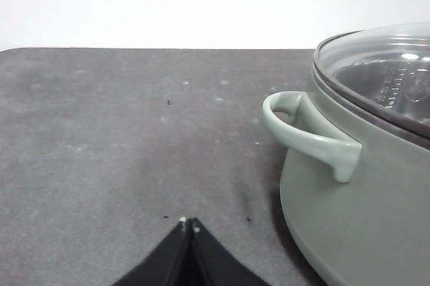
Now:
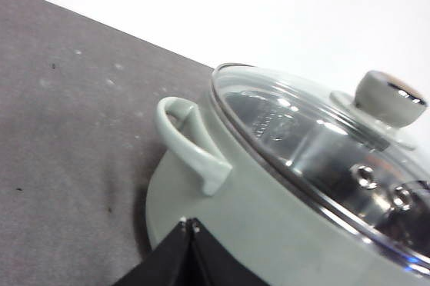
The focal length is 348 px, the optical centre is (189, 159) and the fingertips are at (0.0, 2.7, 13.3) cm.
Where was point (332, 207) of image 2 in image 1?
out of view
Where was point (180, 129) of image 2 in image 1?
[294, 122]
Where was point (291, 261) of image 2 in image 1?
out of view
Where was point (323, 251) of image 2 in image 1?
out of view
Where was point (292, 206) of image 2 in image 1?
out of view
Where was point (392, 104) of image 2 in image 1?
out of view
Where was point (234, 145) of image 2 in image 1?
[358, 122]
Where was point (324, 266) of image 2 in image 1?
out of view
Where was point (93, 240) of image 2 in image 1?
[240, 251]
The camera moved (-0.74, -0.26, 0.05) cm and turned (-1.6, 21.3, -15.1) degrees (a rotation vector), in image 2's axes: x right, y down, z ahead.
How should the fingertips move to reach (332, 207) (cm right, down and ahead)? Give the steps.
Same point in image 1: out of view, so can't triangulate
Depth by eye ≈ 17.4 cm
Right of the camera = (x - centre x) * depth / focal length = (332 - 189) * 17.4 / 348 = 7.1 cm
Down from the camera = (y - centre y) * depth / focal length = (207 - 159) * 17.4 / 348 = 2.4 cm
Offset = (right, down, depth) - fingertips = (7.1, 2.4, 17.4) - (0.0, 2.7, 13.3) = (7.1, -0.3, 4.1) cm
Is that point where the fingertips would close? no
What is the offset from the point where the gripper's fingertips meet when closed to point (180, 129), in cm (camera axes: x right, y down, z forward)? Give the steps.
Same point in image 1: (294, 122)
Lens distortion: small
Corrected for the turn = (294, 122) rotated by (1.6, -21.3, 15.1) degrees = (170, 125)
Disparity in x = 170 - 180 = -10 px
Pixels from centre = 170 - 189 = -19 px
Depth = (focal length * move right - pixels from centre * move ahead) / disparity = (348 * (-0.74) - (-19) * 0.05) / (-10) = (-257.52 - (-0.95)) / (-10) = -256.57 / (-10) = 25.7 cm
Right of the camera = (x - centre x) * depth / focal length = (180 - 189) * 25.7 / 348 = -0.7 cm
Down from the camera = (y - centre y) * depth / focal length = (129 - 159) * 25.7 / 348 = -2.2 cm
Offset = (right, down, depth) - fingertips = (-0.7, -2.2, 25.7) - (0.0, 2.7, 13.3) = (-0.7, -4.9, 12.4) cm
Is that point where the fingertips would close? no
